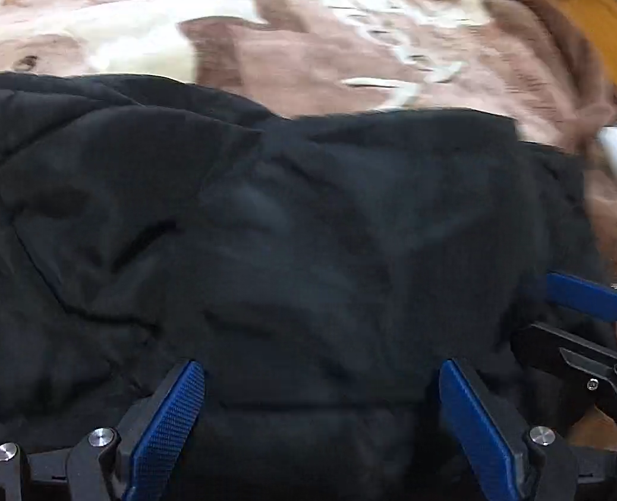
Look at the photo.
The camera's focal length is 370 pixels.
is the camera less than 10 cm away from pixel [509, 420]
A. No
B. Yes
B.
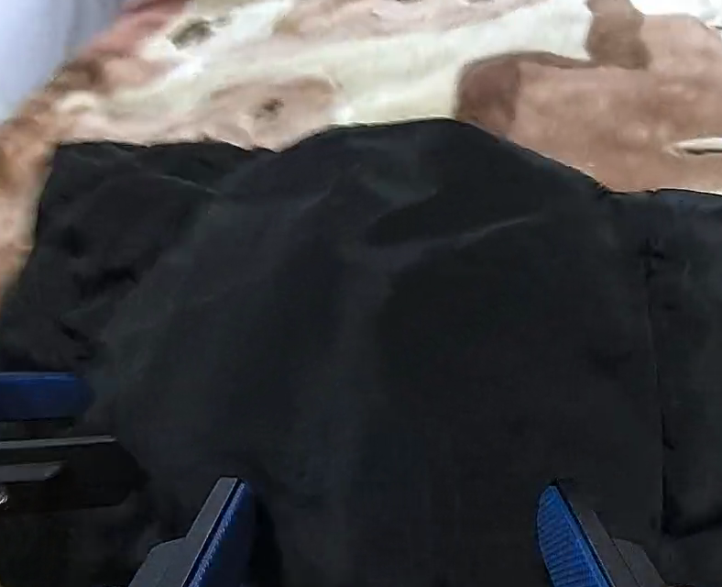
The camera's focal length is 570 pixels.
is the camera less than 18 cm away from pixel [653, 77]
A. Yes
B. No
B.
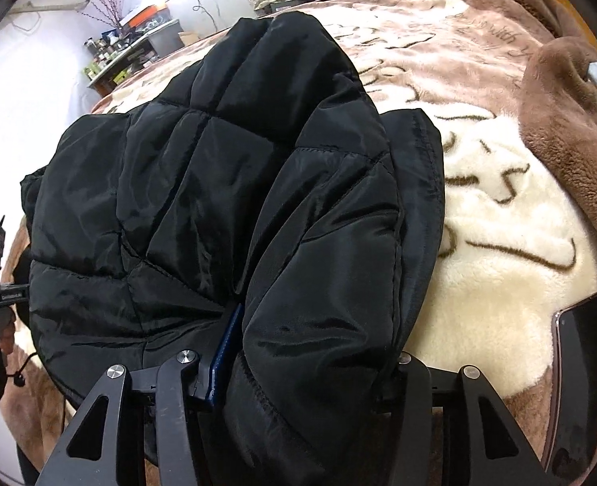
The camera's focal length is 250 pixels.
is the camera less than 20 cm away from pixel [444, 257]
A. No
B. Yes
B.
